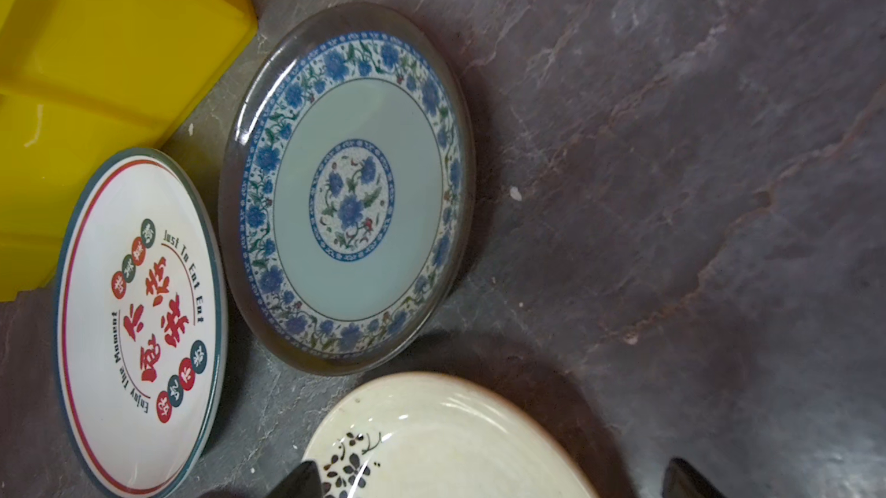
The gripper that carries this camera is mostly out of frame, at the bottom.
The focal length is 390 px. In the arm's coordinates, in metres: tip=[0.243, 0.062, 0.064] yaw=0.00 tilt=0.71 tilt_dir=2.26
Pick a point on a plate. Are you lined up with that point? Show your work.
Plate: pixel (348, 166)
Going straight down, the gripper lands at: (535, 436)
Offset right in the picture ≈ -0.097 m
Offset up in the picture ≈ 0.100 m
Picture right, in the arm's axes = (cos(yaw), sin(yaw)) = (cos(0.00), sin(0.00)) = (1.000, 0.000)
Picture up, in the arm's axes = (-sin(yaw), cos(yaw)) = (0.000, 1.000)
Move = offset right × picture right + offset up × picture up = -0.097 × (1.000, 0.000) + 0.100 × (0.000, 1.000) = (-0.097, 0.100) m
Target = tip + move = (0.243, 0.062) + (-0.097, 0.100) = (0.146, 0.162) m
Length of the move = √((-0.097)² + 0.100²) = 0.139 m
Lined up (within 0.02 m)? 0.139 ≥ 0.02, so no
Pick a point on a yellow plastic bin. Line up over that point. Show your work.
Yellow plastic bin: pixel (93, 24)
Going straight down, the gripper lands at: (535, 436)
Offset right in the picture ≈ -0.197 m
Offset up in the picture ≈ 0.162 m
Picture right, in the arm's axes = (cos(yaw), sin(yaw)) = (cos(0.00), sin(0.00)) = (1.000, 0.000)
Picture up, in the arm's axes = (-sin(yaw), cos(yaw)) = (0.000, 1.000)
Move = offset right × picture right + offset up × picture up = -0.197 × (1.000, 0.000) + 0.162 × (0.000, 1.000) = (-0.197, 0.162) m
Target = tip + move = (0.243, 0.062) + (-0.197, 0.162) = (0.046, 0.224) m
Length of the move = √((-0.197)² + 0.162²) = 0.255 m
Already lined up (within 0.02 m)? 0.255 ≥ 0.02, so no
